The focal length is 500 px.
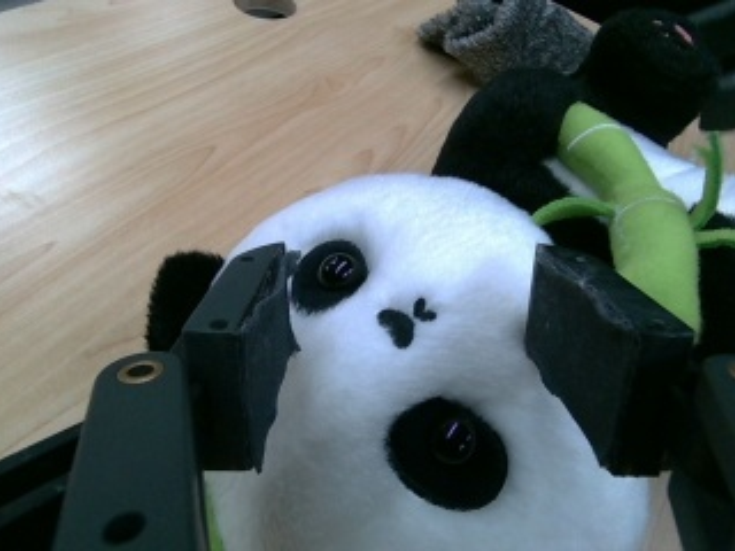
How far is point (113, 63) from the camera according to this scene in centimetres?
30.9

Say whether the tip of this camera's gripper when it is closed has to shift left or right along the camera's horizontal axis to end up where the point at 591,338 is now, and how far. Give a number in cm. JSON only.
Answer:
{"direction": "right", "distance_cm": 2.6}

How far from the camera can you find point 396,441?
9.3cm

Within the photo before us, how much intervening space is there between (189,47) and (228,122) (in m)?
0.084

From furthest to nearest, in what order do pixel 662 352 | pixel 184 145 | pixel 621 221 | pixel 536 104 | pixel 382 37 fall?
pixel 382 37 → pixel 184 145 → pixel 536 104 → pixel 621 221 → pixel 662 352

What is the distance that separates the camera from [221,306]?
7.9 cm

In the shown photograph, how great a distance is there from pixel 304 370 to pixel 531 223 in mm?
69

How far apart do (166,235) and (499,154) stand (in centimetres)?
16.0

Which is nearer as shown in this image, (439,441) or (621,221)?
(439,441)

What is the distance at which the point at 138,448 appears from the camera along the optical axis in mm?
56

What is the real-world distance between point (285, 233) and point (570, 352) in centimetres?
8.2

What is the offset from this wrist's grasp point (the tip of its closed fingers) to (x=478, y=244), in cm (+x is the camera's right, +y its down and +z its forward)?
(1.7, -0.9, 0.2)

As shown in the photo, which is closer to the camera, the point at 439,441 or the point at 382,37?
the point at 439,441

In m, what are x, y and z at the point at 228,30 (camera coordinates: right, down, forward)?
(-0.100, -0.175, 0.354)

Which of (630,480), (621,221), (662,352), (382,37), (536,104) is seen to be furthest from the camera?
(382,37)

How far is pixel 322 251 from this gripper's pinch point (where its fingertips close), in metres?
0.029

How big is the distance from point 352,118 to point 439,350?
0.252 meters

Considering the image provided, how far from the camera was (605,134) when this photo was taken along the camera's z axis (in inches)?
5.80

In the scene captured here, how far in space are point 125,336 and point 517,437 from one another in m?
0.169

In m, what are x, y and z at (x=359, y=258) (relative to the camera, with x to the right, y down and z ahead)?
(-0.002, -0.004, 0.129)

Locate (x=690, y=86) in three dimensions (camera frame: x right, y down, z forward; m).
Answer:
(0.122, -0.072, 0.189)

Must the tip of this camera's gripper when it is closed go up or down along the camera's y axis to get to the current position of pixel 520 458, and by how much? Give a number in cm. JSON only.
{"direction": "down", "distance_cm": 3.1}

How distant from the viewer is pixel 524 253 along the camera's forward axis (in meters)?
0.113

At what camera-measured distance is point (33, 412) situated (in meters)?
0.179

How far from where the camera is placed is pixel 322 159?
291mm

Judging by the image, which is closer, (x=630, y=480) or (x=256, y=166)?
(x=630, y=480)

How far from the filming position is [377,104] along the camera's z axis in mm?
335
